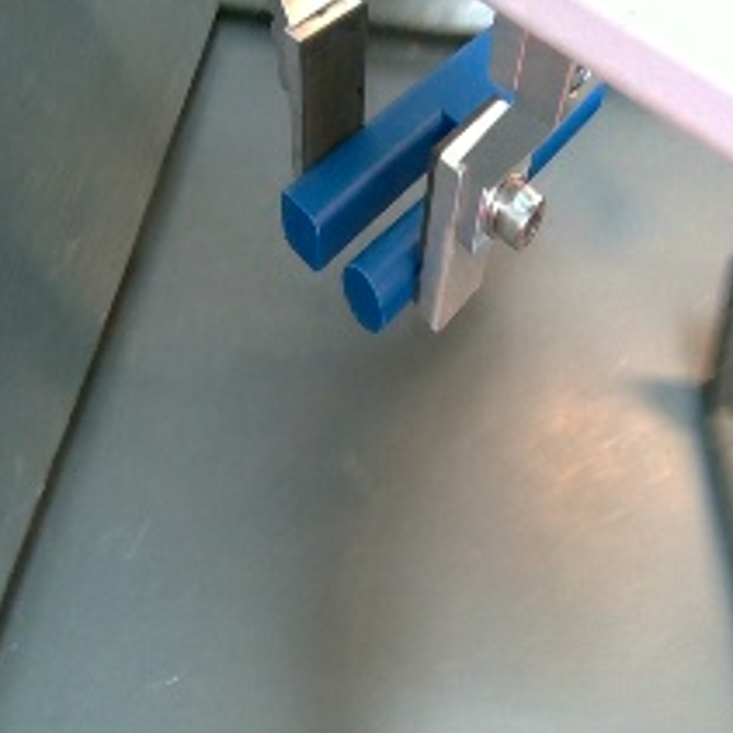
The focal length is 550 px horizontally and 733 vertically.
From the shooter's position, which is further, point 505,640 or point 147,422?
point 147,422

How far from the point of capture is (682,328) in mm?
205

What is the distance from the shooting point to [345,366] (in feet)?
0.623

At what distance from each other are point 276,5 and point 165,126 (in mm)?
103

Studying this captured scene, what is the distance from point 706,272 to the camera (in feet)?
0.714

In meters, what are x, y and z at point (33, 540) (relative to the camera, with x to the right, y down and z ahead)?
(-0.099, 0.039, 0.158)

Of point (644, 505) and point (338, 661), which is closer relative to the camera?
point (338, 661)

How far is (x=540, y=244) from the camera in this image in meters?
0.219

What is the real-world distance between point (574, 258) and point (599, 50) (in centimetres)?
16.1

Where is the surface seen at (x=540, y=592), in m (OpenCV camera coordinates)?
(0.050, 0.049, 0.161)

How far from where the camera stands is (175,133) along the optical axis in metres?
0.234

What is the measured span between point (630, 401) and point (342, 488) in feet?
0.336

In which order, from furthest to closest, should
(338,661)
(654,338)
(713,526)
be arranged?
(654,338)
(713,526)
(338,661)

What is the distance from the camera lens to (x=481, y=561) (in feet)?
0.539

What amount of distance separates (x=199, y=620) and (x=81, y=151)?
0.128m

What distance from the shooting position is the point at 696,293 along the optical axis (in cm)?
21.3

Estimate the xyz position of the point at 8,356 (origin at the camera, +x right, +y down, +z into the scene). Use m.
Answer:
(-0.105, -0.002, 0.155)

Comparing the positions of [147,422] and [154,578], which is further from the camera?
[147,422]

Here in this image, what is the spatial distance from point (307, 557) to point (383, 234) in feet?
0.243

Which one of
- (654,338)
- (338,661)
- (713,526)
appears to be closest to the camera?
(338,661)

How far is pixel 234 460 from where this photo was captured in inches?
6.80

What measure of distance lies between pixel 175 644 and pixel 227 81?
0.189 meters

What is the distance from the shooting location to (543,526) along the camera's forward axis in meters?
0.170
